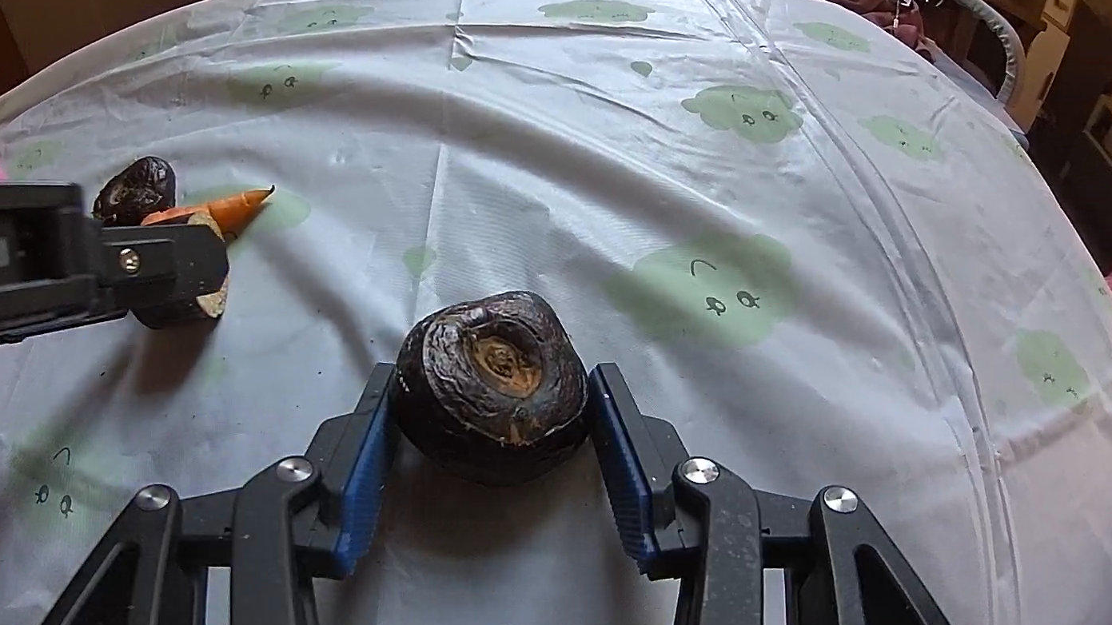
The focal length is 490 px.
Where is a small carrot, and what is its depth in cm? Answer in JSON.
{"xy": [233, 213], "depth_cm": 16.8}
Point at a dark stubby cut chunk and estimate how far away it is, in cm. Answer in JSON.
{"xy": [145, 189], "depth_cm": 16.5}
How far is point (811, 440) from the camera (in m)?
0.108
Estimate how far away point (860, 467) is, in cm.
9.9
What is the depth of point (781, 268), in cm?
14.8
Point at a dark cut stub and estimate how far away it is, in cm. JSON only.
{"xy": [491, 380], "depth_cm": 10.3}
